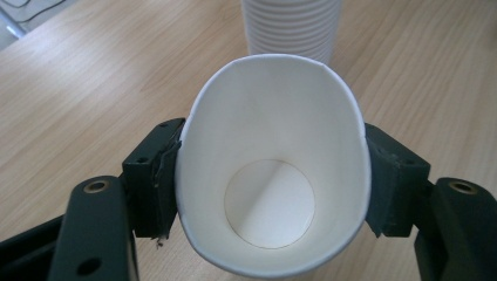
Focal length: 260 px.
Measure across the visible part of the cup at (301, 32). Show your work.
Real span ≈ 6.8 cm
Edge pixels: (245, 32), (335, 32)
Apparent span = 335 - 245 = 90 px
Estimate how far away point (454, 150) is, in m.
0.18
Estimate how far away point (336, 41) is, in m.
0.25
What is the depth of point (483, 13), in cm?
24.7
